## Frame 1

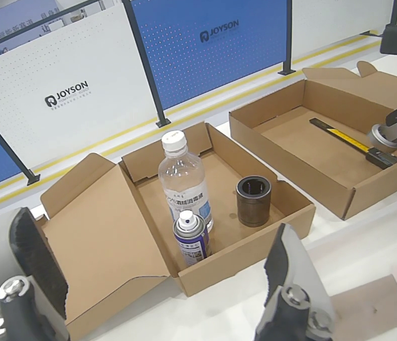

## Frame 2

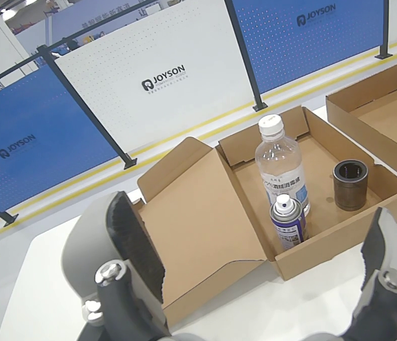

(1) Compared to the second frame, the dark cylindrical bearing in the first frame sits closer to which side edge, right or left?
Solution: Left
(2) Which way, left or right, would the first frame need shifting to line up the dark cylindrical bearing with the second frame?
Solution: Right
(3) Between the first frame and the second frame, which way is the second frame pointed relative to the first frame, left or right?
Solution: Left
